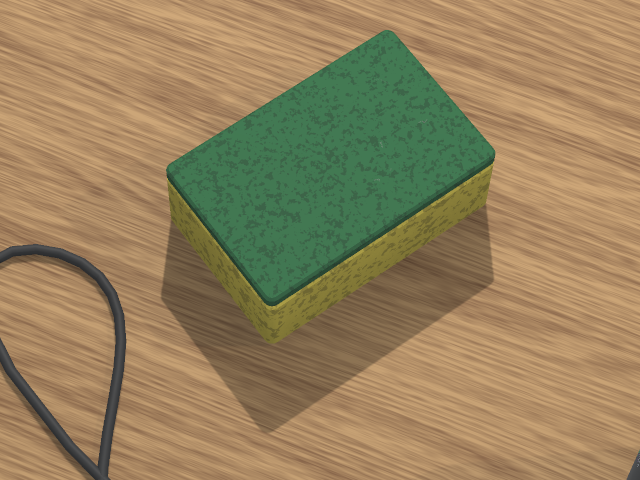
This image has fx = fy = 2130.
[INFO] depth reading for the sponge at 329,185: 761 millimetres
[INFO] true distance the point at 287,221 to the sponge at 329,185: 21 millimetres
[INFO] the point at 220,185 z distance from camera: 760 millimetres
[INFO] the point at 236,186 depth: 760 millimetres
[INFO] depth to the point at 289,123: 772 millimetres
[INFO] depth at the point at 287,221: 755 millimetres
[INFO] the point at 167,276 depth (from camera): 789 millimetres
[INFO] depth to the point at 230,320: 782 millimetres
